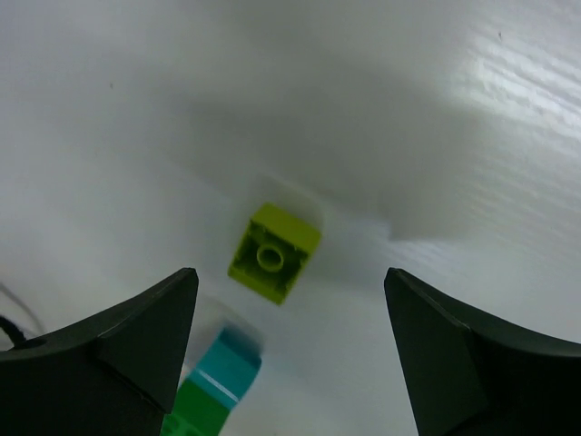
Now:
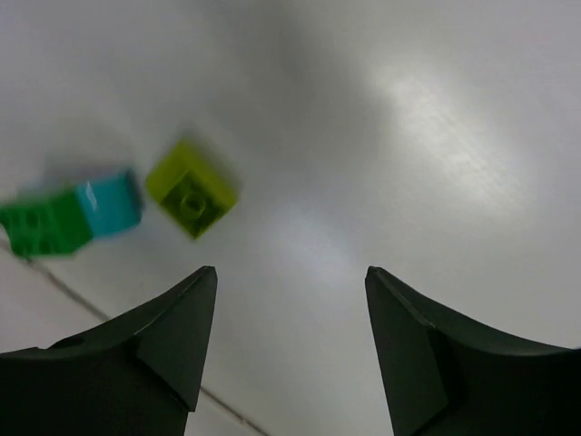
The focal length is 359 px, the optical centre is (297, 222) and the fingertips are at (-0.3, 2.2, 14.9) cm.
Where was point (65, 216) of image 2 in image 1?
[196, 409]
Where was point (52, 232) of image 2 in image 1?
[189, 428]
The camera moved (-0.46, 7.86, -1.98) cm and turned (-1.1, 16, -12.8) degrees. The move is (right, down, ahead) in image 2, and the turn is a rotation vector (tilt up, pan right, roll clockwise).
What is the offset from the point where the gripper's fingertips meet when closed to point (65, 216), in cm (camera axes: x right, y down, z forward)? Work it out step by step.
Match in image 1: (196, 409)
Lens distortion: small
Corrected for the turn = (196, 409) rotated by (1.1, -16, 12.8) degrees = (31, 385)
Disparity in y = 385 - 216 = 169 px
Pixels from centre = 385 - 222 = 163 px
Depth = (focal length * move down - pixels from centre * move ahead) / disparity = (359 * 7.86 - 163 * (-1.98)) / 169 = (2821.74 - (-322.74)) / 169 = 3144.48 / 169 = 18.6 cm
Right of the camera ≈ -12.2 cm
Down from the camera ≈ -0.3 cm
Offset = (right, down, depth) - fingertips = (-12.2, -0.3, 18.6) - (-0.3, 2.2, 14.9) = (-11.9, -2.5, 3.7) cm
Between the fingers? no
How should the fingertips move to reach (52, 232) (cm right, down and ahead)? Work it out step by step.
Match in image 1: (189, 428)
Lens distortion: small
Corrected for the turn = (189, 428) rotated by (1.1, -16, 12.8) degrees = (17, 405)
Disparity in y = 405 - 232 = 173 px
Pixels from centre = 405 - 222 = 183 px
Depth = (focal length * move down - pixels from centre * move ahead) / disparity = (359 * 7.86 - 183 * (-1.98)) / 173 = (2821.74 - (-362.34)) / 173 = 3184.08 / 173 = 18.4 cm
Right of the camera ≈ -12.8 cm
Down from the camera ≈ 0.5 cm
Offset = (right, down, depth) - fingertips = (-12.8, 0.5, 18.4) - (-0.3, 2.2, 14.9) = (-12.5, -1.7, 3.5) cm
Between the fingers? no
